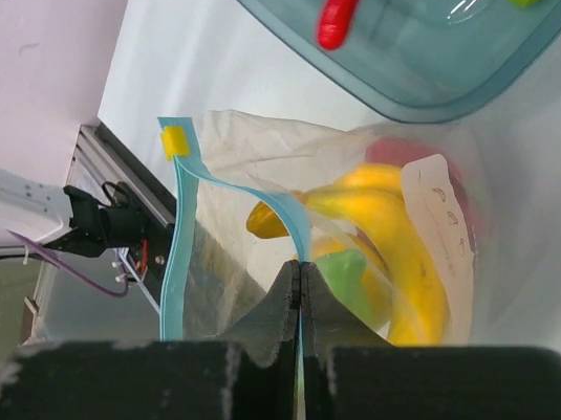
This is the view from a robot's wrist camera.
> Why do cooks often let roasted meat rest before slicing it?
Resting helps the meat hold on to its juices when it is cut.
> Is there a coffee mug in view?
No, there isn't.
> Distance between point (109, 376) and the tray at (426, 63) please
~38.9 centimeters
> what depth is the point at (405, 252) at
~21.5 centimeters
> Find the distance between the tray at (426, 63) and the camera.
~36.3 centimeters
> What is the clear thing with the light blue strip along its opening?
It is a see-through plastic bag with a zip-style top.
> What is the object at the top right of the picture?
It is a blue-grey plastic tray or bin with a few things in it.
